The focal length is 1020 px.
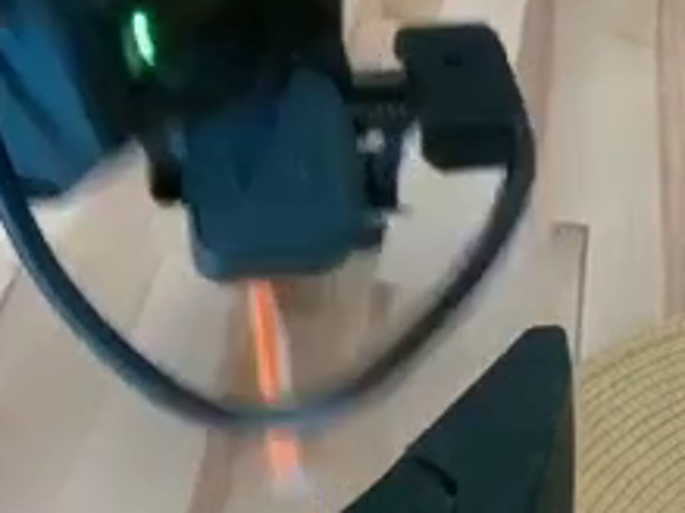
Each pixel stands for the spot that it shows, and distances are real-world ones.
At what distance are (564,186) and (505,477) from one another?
1.292ft

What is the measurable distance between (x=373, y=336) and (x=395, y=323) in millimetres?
10

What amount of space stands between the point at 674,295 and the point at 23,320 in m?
0.260

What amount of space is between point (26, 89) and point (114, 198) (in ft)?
0.738

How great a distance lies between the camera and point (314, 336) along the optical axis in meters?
0.414

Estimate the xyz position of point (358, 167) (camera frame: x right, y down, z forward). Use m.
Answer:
(0.006, -0.026, 0.298)

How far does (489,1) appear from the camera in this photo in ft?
1.775

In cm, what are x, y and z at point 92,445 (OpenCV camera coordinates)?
(-8.6, 6.7, 39.4)

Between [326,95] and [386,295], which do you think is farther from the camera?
[386,295]

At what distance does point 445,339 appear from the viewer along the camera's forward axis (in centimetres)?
40.7

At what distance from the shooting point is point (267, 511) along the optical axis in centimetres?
37.0

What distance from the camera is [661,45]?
51.0cm

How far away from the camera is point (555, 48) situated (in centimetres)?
51.3

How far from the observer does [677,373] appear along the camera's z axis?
383 millimetres

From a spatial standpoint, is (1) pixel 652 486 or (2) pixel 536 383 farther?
(1) pixel 652 486

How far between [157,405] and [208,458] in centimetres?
2.9

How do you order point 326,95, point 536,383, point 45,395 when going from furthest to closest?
point 45,395, point 326,95, point 536,383

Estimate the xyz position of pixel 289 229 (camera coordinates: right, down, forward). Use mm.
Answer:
(-13, -8, 294)

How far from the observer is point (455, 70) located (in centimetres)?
35.1

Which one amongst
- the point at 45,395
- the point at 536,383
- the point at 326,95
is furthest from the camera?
the point at 45,395

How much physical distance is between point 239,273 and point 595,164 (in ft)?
0.711

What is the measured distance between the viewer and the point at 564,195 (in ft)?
1.476
